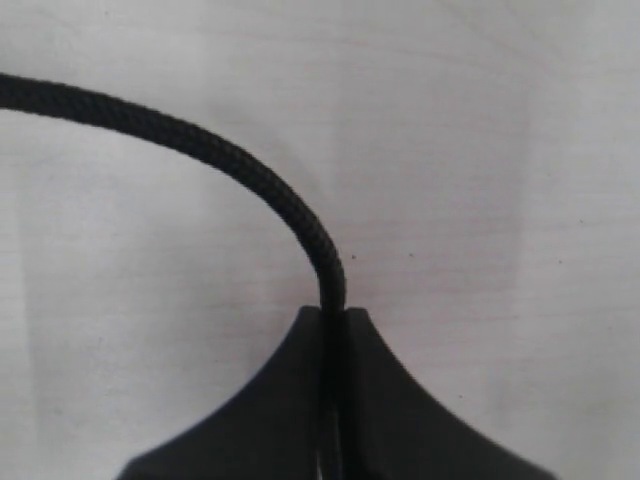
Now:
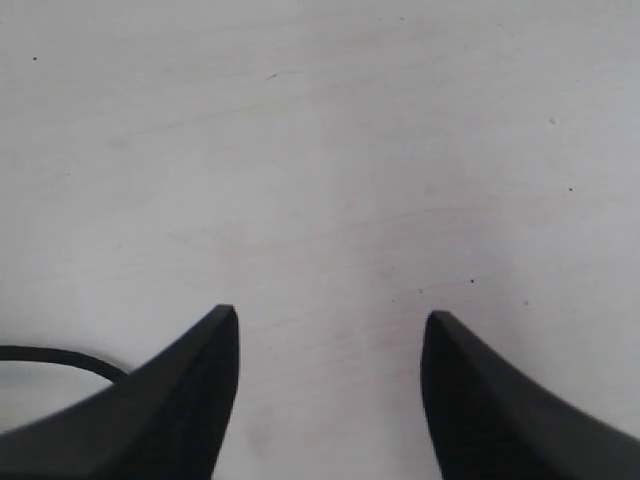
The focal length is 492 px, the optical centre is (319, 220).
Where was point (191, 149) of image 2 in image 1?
out of view
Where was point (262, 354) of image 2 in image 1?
[541, 272]
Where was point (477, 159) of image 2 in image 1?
out of view
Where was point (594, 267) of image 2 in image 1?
out of view
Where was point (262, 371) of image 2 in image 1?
[533, 300]
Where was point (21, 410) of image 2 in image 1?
[112, 285]
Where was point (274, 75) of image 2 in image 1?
out of view
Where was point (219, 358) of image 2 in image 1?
on the gripper
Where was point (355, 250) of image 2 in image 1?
out of view
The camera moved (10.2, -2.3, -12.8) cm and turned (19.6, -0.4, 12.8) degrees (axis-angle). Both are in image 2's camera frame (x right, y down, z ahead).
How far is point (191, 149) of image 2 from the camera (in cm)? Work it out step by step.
In image 1: out of view, so can't triangulate
Depth ≈ 27.5 cm
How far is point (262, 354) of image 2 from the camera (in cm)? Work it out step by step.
In image 1: (541, 272)
Lens distortion: small
Without the rotation = (541, 272) rotated by (-19.6, 0.4, -12.8) degrees = (590, 396)
Shift in x = 590 − 262 = 328 px
Pixels from centre = 590 − 319 = 271 px
Depth = (focal length × move right − pixels from centre × move ahead) / shift = (492 × 10.2 − 271 × (-12.8)) / 328 = (5018.4 − (-3468.8)) / 328 = 8487.2 / 328 = 25.9 cm
